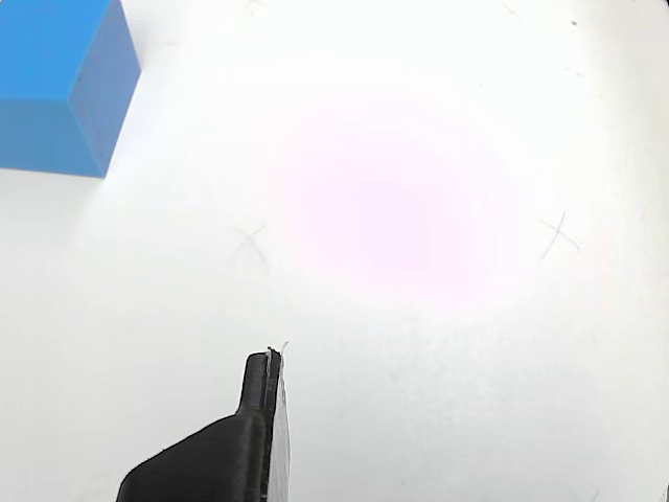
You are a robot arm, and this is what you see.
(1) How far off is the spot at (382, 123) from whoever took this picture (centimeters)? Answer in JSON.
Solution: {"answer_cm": 26.0}
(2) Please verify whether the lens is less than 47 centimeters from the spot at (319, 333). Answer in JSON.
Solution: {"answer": true}
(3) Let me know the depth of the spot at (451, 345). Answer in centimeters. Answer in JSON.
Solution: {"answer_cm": 22.8}
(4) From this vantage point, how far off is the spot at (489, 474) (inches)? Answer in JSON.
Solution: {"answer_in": 8.3}
